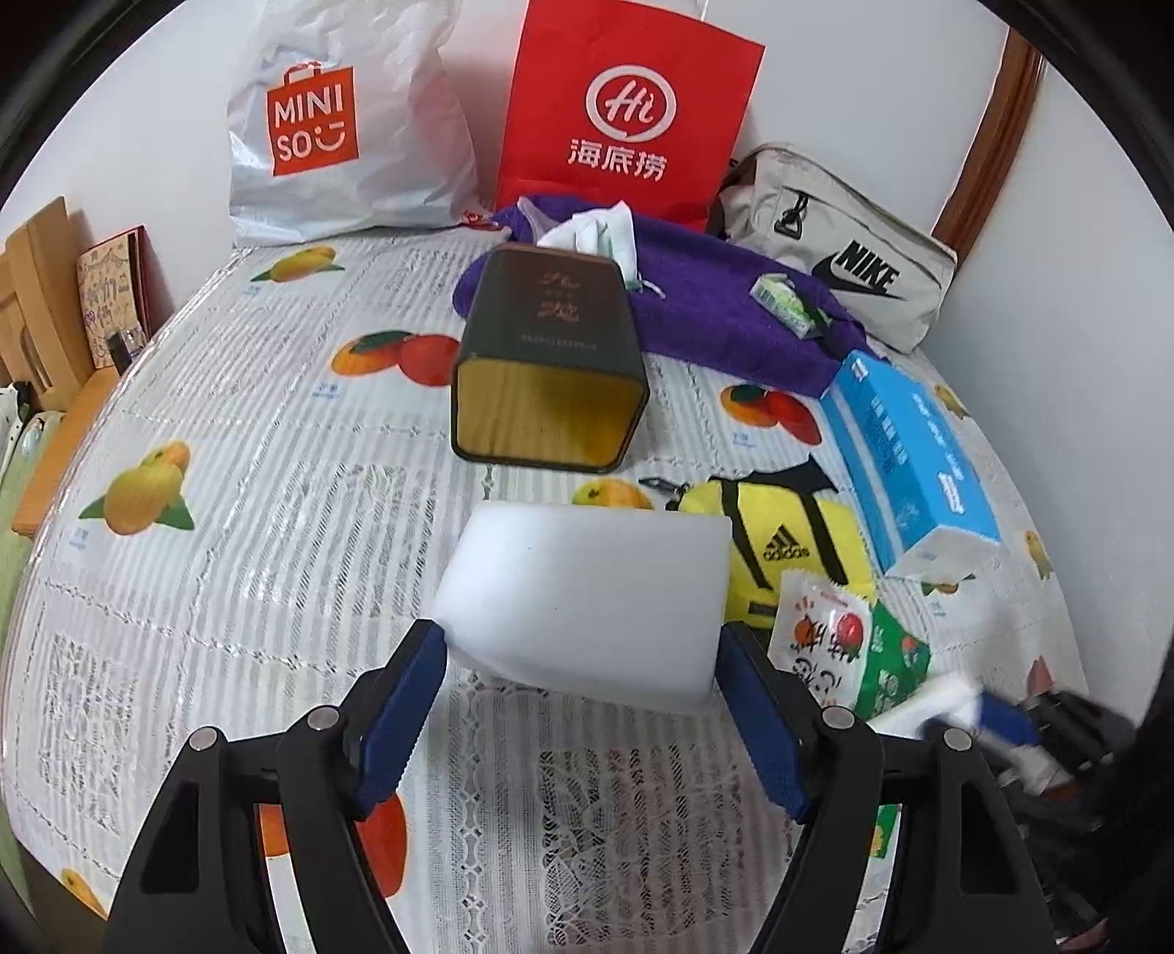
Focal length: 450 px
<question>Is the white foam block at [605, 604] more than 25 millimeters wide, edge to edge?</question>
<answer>Yes</answer>
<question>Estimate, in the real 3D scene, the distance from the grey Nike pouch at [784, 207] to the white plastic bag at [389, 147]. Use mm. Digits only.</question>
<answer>414</answer>
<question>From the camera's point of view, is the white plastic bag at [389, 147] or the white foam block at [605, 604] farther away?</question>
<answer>white plastic bag</answer>
